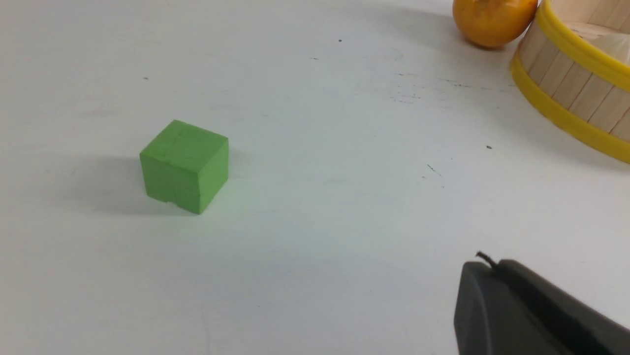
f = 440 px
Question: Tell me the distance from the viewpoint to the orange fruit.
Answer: The orange fruit has a depth from the camera of 44.0 centimeters.

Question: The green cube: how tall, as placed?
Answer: The green cube stands 3.6 centimeters high.

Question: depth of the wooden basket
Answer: The wooden basket appears at a camera distance of 36.9 centimeters.

